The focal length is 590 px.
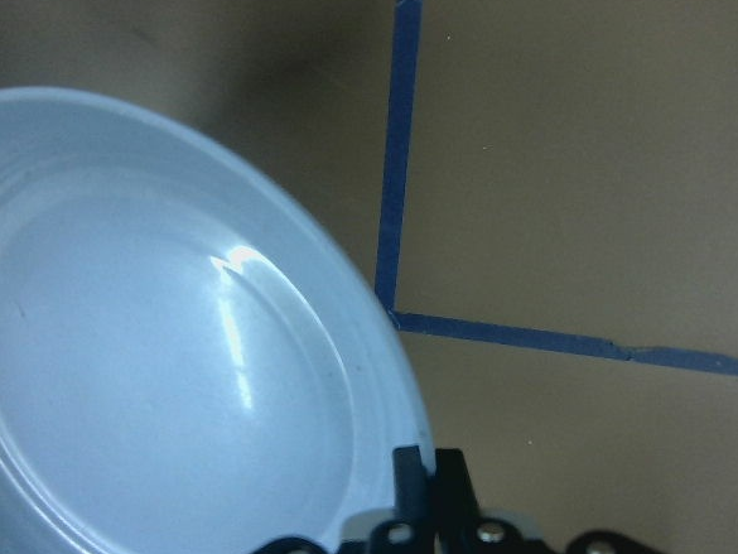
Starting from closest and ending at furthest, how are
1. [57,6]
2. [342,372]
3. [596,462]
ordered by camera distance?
1. [342,372]
2. [57,6]
3. [596,462]

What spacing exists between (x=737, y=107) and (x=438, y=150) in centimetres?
11.5

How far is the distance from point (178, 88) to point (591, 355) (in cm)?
21.6

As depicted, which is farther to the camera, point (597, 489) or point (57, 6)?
point (597, 489)

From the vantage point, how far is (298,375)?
0.551 ft

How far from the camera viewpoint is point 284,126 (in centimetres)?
24.8

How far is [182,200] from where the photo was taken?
0.525 ft

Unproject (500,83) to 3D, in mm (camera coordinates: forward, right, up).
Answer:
(230, 52, 76)

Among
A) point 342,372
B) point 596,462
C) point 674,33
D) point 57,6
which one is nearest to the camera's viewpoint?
point 342,372

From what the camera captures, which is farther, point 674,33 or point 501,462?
point 501,462

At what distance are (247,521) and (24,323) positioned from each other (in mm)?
90

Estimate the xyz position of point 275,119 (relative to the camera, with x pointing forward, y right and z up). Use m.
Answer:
(0.248, -0.039, 0.066)

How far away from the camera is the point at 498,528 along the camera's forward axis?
0.373 feet

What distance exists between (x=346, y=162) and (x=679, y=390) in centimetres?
18.4

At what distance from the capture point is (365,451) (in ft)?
0.537

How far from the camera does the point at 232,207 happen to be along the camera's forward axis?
0.157m

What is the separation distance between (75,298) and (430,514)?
0.118m

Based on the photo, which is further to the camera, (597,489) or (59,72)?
(597,489)

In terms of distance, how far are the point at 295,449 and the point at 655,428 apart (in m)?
0.188

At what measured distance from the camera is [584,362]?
268 millimetres

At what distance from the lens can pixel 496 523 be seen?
115 millimetres

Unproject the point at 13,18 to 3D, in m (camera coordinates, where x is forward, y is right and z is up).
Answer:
(0.249, -0.150, 0.109)

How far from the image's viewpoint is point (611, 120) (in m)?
0.229
